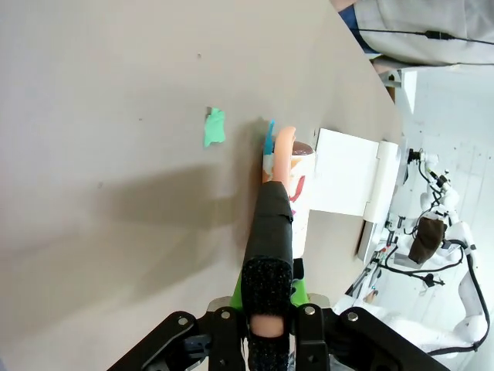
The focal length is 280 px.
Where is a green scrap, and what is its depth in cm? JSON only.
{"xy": [214, 127], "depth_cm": 18.9}
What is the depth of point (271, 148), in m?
0.238
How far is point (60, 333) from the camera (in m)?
0.124
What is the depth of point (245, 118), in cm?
21.5
